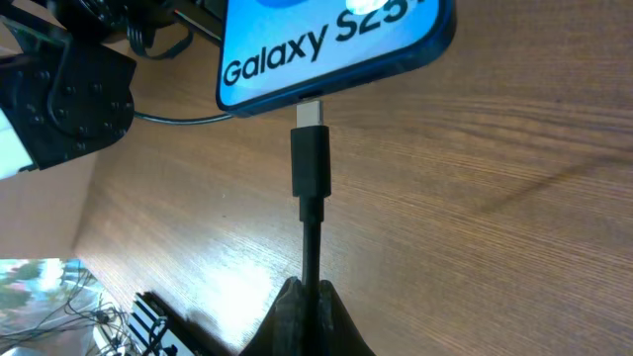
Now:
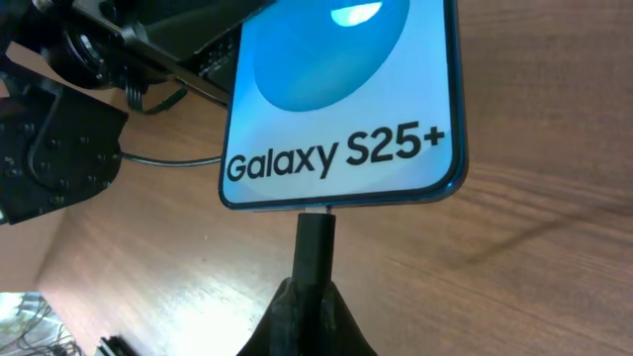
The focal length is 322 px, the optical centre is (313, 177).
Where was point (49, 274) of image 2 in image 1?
[84, 241]
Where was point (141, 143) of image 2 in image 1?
[155, 111]
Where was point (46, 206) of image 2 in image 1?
[71, 152]
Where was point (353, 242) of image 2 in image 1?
[367, 187]
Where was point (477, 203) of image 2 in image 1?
[491, 138]
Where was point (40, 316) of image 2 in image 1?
[80, 286]
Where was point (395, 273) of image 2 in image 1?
[408, 214]
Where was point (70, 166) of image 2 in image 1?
[86, 113]
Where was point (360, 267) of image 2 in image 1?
[374, 211]
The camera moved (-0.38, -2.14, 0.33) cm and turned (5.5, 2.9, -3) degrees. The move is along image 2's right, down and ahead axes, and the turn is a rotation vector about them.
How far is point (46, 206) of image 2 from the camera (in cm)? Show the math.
Match in image 1: (71, 152)
Lens distortion: small
With the camera's turn undone = (71, 152) rotated by (-5.5, -2.9, 3) degrees = (47, 169)
Disparity in y = 169 - 206 = -37 px
Pixels from centre = 169 - 177 = -8 px
Depth = (focal length × move down - pixels from centre × move ahead) / disparity = (322 × (-2.14) - (-8) × 0.33) / (-37) = (-689.08 - (-2.64)) / (-37) = -686.44 / (-37) = 18.6 cm
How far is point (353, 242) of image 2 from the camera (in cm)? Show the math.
Match in image 1: (367, 187)
Lens distortion: small
With the camera's turn undone = (367, 187) rotated by (-5.5, -2.9, 3) degrees = (349, 220)
Disparity in y = 220 - 242 = -22 px
Pixels from centre = 220 - 177 = 43 px
Depth = (focal length × move down - pixels from centre × move ahead) / disparity = (322 × (-2.14) - 43 × 0.33) / (-22) = (-689.08 - 14.19) / (-22) = -703.27 / (-22) = 32.0 cm
